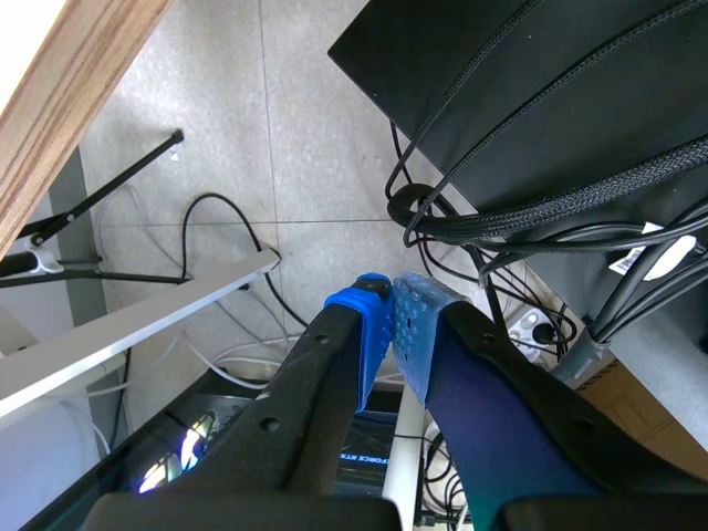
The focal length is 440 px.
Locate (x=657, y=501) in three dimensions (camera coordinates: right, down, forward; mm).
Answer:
(31, 24, 45)

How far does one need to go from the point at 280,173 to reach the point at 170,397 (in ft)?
1.81

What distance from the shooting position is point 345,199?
0.78 m

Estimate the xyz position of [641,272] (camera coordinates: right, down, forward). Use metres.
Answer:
(0.156, -0.001, 0.237)

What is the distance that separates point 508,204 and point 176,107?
0.73 metres

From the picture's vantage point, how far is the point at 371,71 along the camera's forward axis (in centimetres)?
26.6

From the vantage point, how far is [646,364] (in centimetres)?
27.5

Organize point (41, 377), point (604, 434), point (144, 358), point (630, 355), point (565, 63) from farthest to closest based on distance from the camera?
point (144, 358) > point (41, 377) > point (630, 355) > point (565, 63) > point (604, 434)

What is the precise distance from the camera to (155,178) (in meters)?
0.84

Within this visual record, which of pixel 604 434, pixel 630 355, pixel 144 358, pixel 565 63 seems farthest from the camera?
pixel 144 358

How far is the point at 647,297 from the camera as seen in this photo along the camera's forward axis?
0.25m

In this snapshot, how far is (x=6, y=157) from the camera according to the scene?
0.230 feet

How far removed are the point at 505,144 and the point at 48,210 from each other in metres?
0.89

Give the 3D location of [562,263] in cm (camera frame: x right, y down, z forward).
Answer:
(12.8, -0.7, 27.1)

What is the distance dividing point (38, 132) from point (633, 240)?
24.4 centimetres

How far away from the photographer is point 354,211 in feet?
2.55

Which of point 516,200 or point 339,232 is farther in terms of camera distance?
point 339,232

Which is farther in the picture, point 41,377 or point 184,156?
point 184,156

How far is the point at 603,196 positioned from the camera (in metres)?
0.23

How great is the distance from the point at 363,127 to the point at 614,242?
57.8 cm

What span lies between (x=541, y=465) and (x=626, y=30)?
0.760 feet

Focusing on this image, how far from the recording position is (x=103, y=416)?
2.946 ft

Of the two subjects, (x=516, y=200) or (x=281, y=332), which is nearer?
(x=516, y=200)
